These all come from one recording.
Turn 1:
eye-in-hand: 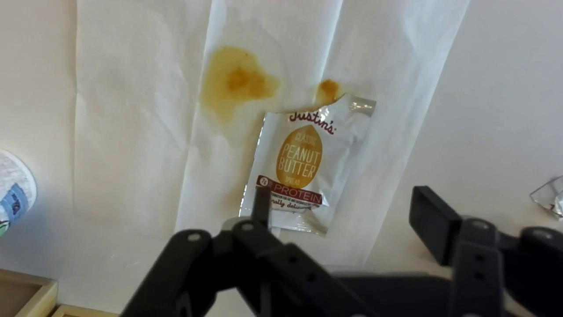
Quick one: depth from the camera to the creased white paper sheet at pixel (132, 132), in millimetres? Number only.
236

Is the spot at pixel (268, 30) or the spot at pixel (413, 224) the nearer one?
spot at pixel (413, 224)

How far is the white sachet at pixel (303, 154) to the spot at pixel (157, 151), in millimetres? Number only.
109

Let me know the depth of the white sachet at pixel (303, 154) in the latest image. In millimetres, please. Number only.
238

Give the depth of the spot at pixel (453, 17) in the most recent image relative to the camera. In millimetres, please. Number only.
216

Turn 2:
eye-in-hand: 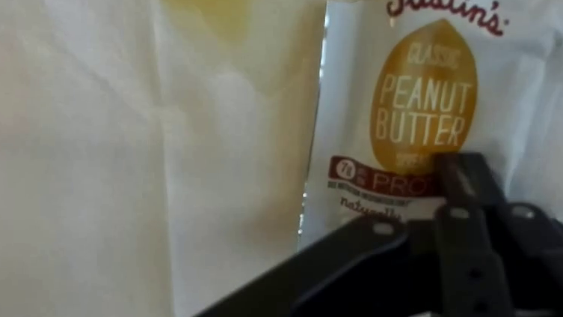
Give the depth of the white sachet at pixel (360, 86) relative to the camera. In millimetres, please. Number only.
157

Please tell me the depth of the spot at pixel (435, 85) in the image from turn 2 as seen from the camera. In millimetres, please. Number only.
150

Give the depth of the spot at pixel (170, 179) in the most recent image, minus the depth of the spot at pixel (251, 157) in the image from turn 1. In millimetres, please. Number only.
-53

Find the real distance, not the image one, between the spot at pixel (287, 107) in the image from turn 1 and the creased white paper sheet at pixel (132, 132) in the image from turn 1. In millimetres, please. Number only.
115

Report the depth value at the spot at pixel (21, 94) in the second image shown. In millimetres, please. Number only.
183

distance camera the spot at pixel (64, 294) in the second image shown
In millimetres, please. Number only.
221

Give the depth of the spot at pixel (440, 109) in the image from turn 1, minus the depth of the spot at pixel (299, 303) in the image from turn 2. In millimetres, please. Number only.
139

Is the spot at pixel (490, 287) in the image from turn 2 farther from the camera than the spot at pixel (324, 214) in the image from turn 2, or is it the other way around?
spot at pixel (324, 214) in the image from turn 2

